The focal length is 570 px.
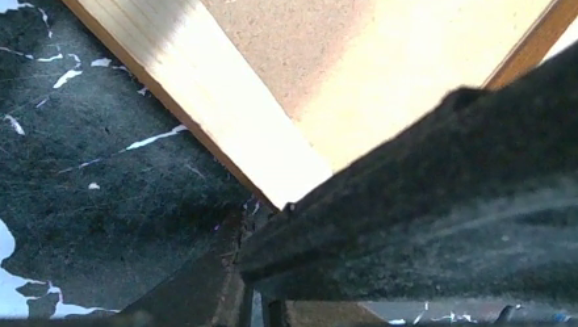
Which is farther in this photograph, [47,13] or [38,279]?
[38,279]

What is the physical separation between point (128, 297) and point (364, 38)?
3.33 inches

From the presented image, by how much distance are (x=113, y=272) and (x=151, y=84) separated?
0.052 m

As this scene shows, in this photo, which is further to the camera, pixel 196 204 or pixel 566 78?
pixel 196 204

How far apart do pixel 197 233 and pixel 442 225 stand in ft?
0.339

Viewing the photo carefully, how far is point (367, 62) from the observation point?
0.458 ft

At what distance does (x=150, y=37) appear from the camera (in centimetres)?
9.4

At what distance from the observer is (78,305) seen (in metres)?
0.129

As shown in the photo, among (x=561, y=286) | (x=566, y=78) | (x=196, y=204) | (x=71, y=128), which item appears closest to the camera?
(x=566, y=78)

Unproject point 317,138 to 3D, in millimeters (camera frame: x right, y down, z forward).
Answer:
(7, -6, 140)

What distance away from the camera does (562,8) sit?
18.0 cm

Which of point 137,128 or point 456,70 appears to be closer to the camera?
point 137,128

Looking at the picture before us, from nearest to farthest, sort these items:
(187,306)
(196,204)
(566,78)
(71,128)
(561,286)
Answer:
(566,78) → (561,286) → (187,306) → (71,128) → (196,204)

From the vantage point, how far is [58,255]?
0.120 metres

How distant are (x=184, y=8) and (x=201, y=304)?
49mm

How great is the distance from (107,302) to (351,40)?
0.085 metres

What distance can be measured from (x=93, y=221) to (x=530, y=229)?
0.322ft

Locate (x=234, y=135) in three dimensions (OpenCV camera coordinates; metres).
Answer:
(-0.011, -0.005, 0.112)

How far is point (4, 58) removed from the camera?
9.6 centimetres

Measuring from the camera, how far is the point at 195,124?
0.348 ft

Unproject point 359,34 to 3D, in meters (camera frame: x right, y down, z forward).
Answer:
(0.016, -0.030, 0.134)

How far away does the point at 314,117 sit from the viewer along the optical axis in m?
0.137

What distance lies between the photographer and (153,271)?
13.9 centimetres
